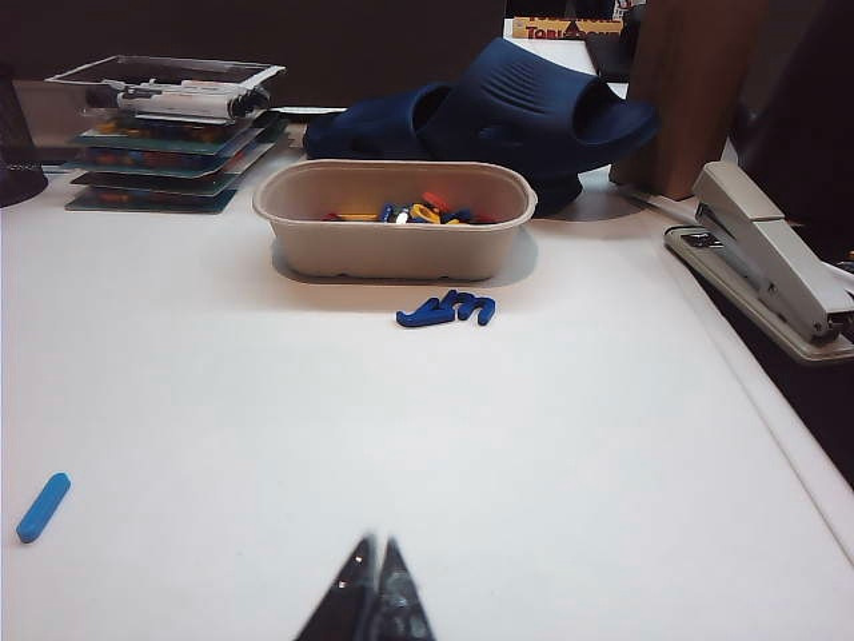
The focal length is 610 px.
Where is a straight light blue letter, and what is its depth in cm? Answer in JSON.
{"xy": [43, 505], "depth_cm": 25.2}
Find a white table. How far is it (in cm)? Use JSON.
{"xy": [561, 456], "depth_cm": 28.7}
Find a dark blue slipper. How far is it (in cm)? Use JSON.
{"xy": [507, 110], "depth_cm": 46.5}
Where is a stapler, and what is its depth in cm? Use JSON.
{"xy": [773, 262], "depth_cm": 36.4}
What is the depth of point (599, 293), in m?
0.41
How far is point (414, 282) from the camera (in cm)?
41.3
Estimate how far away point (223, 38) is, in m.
0.63
